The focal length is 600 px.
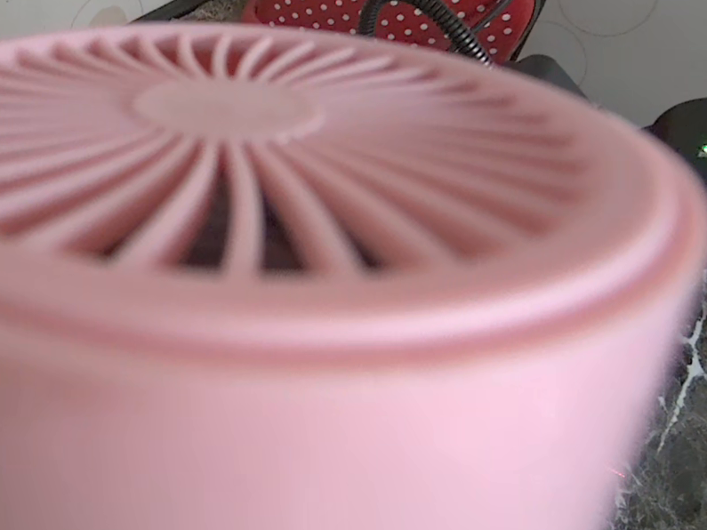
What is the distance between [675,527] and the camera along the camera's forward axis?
0.61 meters

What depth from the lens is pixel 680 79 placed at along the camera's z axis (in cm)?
77.1

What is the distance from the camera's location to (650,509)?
611 mm

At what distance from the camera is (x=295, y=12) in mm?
596

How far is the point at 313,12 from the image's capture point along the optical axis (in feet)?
1.94

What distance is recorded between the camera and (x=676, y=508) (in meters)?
0.62

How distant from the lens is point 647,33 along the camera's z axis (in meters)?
0.76

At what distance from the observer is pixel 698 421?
66.8cm
